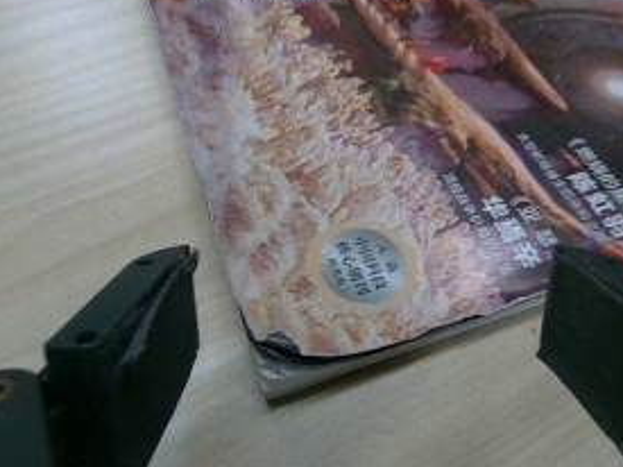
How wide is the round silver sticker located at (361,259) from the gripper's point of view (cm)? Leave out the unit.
2.3

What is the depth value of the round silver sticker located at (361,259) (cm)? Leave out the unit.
13.7

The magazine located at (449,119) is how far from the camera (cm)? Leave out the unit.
16.9

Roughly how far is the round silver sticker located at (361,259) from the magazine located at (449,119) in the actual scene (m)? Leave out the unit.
0.065

